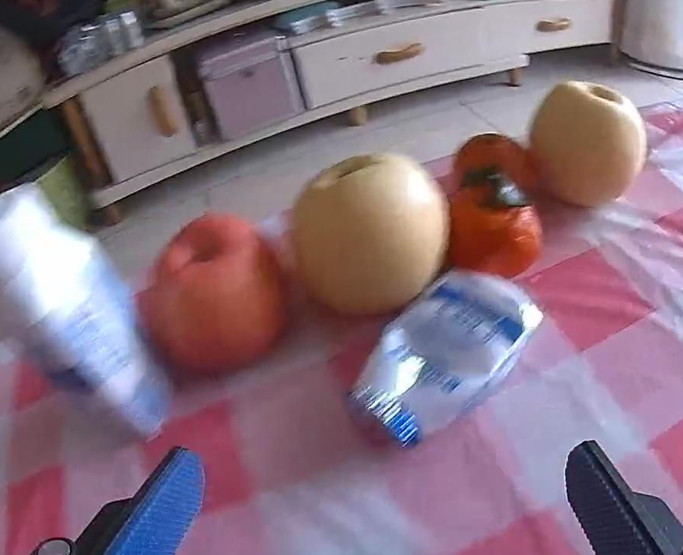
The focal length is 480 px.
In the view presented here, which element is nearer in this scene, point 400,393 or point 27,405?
point 400,393

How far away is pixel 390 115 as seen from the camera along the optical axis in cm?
134.7

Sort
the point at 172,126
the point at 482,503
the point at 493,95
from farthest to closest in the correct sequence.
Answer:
the point at 493,95, the point at 172,126, the point at 482,503

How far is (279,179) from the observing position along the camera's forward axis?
120.8cm

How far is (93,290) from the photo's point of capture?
0.598ft

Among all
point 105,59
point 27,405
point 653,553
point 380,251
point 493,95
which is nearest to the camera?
point 653,553

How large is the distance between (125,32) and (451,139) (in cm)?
88.1

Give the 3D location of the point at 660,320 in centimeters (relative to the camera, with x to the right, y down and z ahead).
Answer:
(16.6, 2.0, 20.7)

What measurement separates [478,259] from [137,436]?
7.81 inches

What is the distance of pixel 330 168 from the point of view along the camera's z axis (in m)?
0.23

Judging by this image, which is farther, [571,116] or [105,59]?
[105,59]

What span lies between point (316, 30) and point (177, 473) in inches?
49.00

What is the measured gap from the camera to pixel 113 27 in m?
0.93

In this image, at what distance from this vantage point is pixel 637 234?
0.25m

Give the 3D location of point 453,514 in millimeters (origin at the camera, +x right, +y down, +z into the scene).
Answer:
(43, 94, 168)

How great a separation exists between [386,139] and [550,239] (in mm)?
1042

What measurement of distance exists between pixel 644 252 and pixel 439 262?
0.13 metres

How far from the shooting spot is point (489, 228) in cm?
22.7

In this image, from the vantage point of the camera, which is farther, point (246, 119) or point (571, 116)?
point (246, 119)

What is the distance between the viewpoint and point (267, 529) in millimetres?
180

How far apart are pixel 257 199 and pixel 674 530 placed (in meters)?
1.16

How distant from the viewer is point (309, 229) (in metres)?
0.22

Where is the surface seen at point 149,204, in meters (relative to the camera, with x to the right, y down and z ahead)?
(-0.557, -0.218, 1.287)
